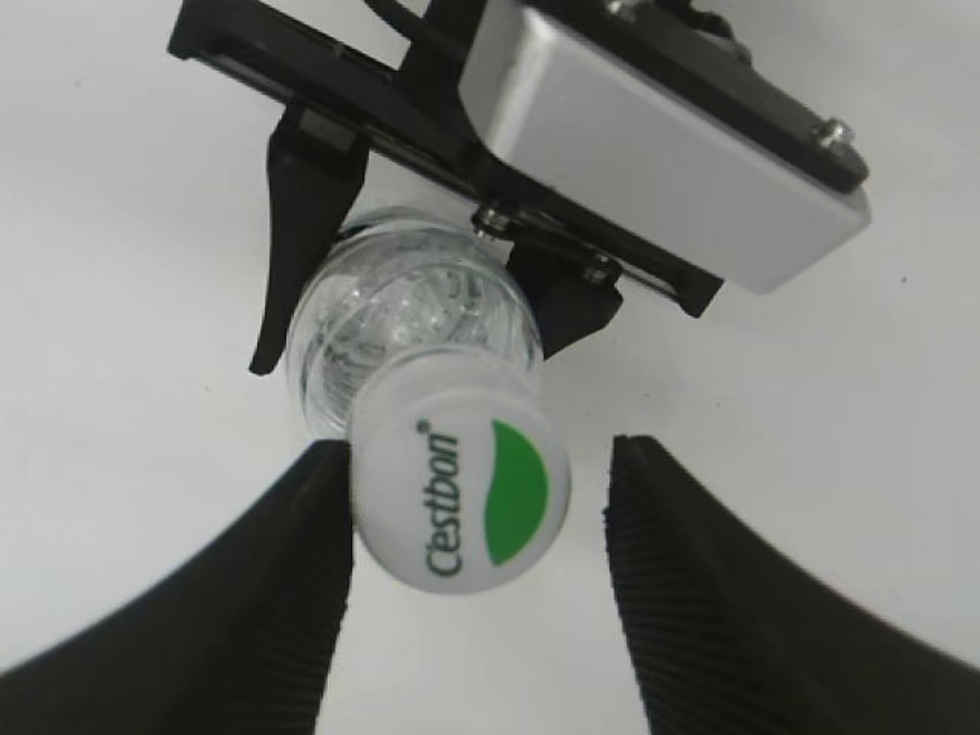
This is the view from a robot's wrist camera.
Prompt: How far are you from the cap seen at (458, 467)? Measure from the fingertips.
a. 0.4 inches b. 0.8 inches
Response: b. 0.8 inches

